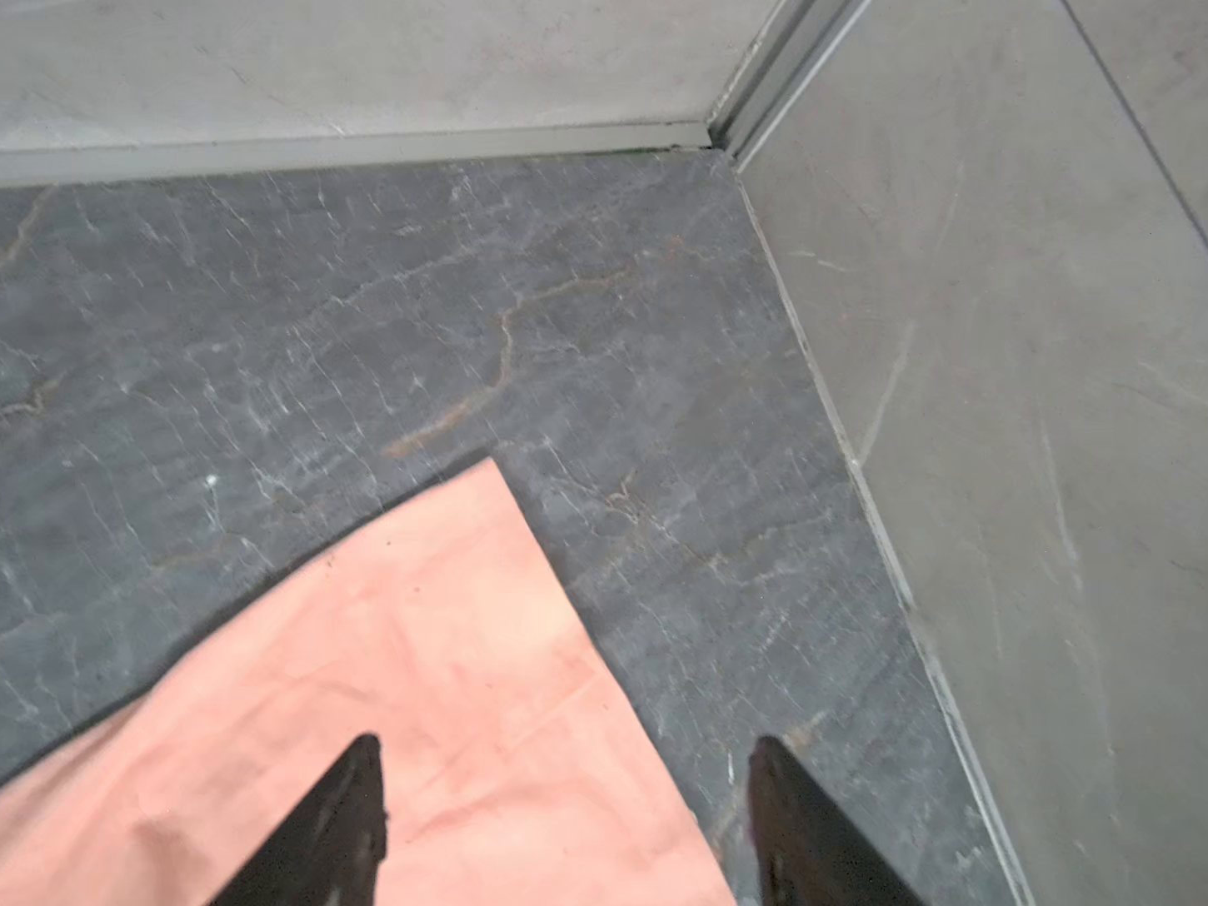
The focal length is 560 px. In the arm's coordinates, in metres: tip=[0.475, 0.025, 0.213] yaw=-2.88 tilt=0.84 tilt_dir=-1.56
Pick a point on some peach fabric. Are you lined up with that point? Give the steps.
Peach fabric: pixel (418, 639)
Where the gripper would land if lowered straight down: (453, 688)
Error right in the image ≈ -0.018 m
Error up in the image ≈ 0.021 m
Image right, in the arm's axes = (cos(yaw), sin(yaw)) = (cos(-2.88), sin(-2.88)) = (-0.966, -0.259)
Image up, in the arm's axes = (-sin(yaw), cos(yaw)) = (0.259, -0.966)
Move = error right × image right + error up × image up = -0.018 × (-0.966, -0.259) + 0.021 × (0.259, -0.966) = (0.023, -0.016) m
Goal = tip + move = (0.475, 0.025) + (0.023, -0.016) = (0.498, 0.009) m
Distance to move = √(0.023² + (-0.016)²) = 0.028 m
Lined up (within 0.02 m)? 0.028 ≥ 0.02, so no
